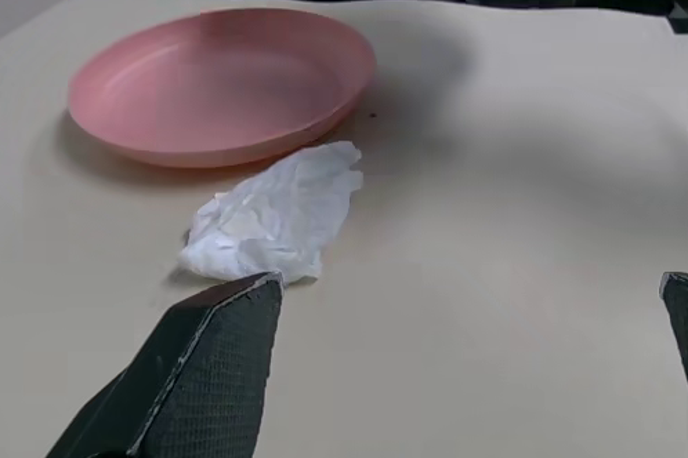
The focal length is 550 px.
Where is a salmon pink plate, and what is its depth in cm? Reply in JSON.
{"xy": [232, 86], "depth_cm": 37.6}
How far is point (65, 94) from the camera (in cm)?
38.8
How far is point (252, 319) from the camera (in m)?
0.09
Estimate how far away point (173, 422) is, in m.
0.06
